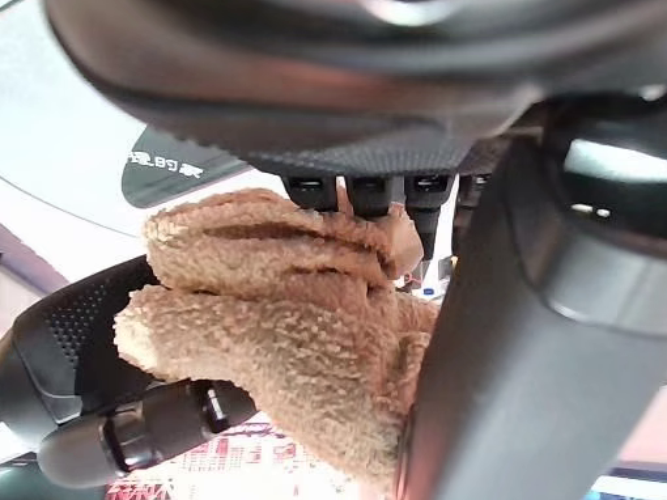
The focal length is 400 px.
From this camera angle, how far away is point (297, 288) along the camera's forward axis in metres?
0.132

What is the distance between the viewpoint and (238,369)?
128 mm

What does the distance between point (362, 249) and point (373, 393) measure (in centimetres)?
5.2

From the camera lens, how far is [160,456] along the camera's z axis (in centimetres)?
14.7

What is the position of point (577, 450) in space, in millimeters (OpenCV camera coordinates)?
(45, 37, 65)

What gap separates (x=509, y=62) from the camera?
0.045m

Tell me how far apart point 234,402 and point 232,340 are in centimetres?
3.5

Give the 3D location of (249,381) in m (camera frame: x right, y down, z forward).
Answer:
(-0.026, 0.042, 0.126)

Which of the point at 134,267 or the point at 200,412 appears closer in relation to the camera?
the point at 200,412

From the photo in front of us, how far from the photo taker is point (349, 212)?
0.144 metres

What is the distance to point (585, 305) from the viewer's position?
49 mm

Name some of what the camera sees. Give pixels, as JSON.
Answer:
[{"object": "cloth", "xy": [275, 331]}]

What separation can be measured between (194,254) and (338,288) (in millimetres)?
54

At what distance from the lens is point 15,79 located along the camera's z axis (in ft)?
1.502

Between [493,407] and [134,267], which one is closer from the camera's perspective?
[493,407]

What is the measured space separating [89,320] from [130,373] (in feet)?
0.111

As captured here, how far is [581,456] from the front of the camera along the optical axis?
6.6 centimetres

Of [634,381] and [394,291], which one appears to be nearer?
[634,381]
